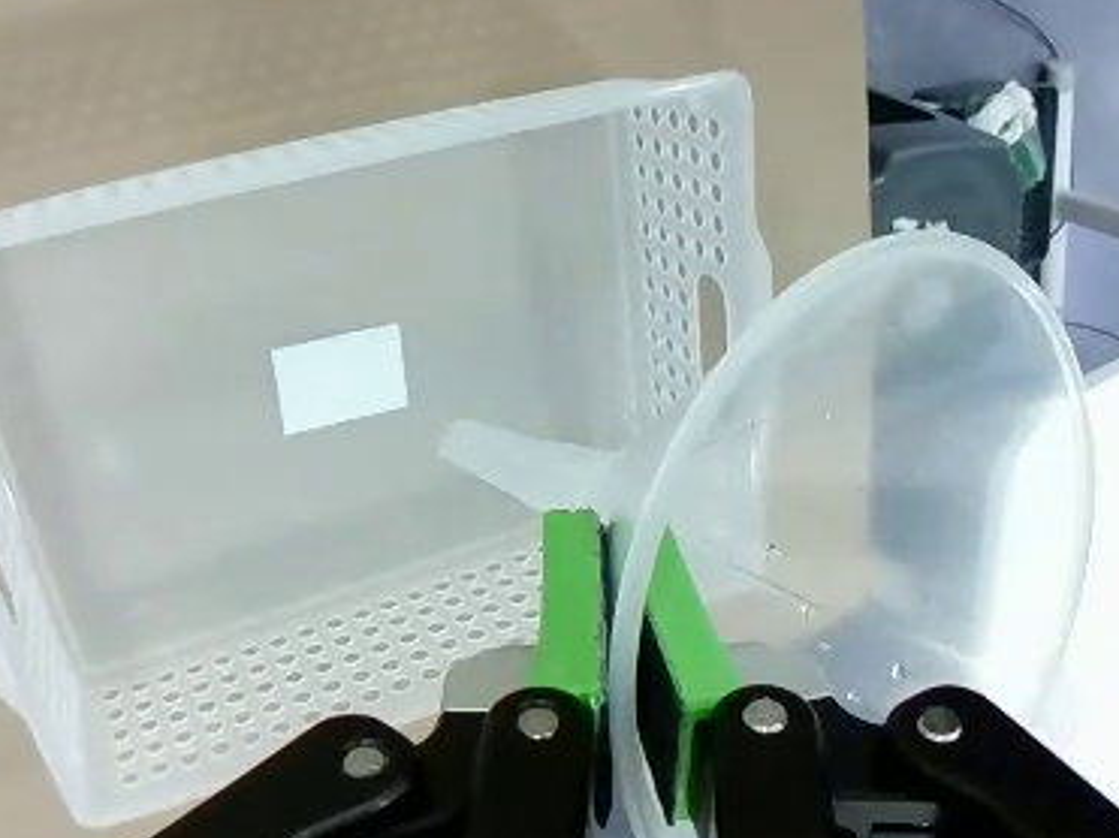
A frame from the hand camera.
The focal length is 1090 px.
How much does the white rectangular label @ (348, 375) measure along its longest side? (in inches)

2.0 inches

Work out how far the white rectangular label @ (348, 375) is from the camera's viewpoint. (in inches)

16.3 inches

